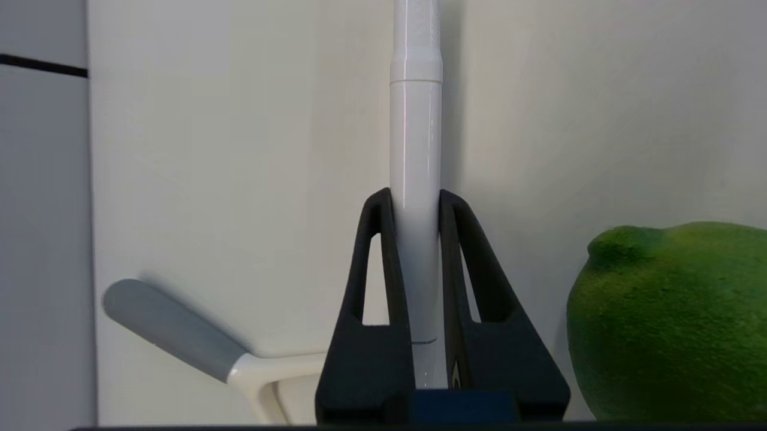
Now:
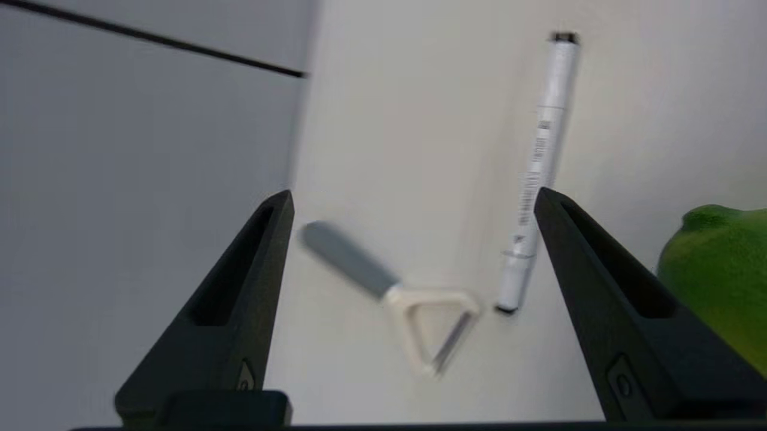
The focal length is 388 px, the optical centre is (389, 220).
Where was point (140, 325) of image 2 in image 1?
out of view
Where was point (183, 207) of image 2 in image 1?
out of view
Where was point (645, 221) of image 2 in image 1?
[553, 240]
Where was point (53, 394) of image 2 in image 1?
out of view
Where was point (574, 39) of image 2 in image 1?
out of view
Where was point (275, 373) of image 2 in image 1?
out of view
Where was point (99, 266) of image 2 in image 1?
out of view
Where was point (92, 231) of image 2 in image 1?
out of view
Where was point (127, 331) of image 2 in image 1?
out of view
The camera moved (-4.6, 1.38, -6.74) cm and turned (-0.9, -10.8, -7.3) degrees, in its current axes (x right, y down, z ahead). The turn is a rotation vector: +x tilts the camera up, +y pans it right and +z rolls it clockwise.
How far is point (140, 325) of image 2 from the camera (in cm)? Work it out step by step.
In image 1: out of view, so can't triangulate
Depth by eye ≈ 26.8 cm
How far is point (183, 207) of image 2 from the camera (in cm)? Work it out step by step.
In image 1: out of view, so can't triangulate
Depth by eye ≈ 27.0 cm
